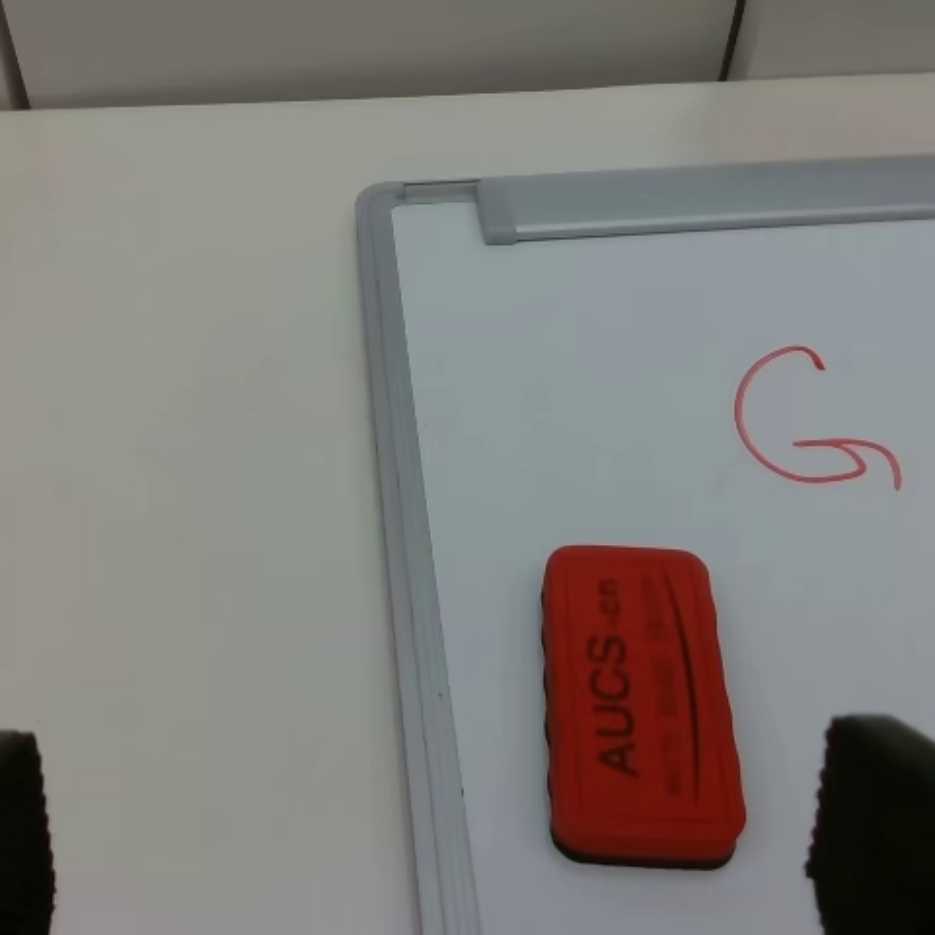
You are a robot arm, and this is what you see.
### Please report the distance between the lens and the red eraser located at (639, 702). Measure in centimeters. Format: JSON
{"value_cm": 37.4}

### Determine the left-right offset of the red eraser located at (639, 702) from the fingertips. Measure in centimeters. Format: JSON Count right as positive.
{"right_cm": 7.5}

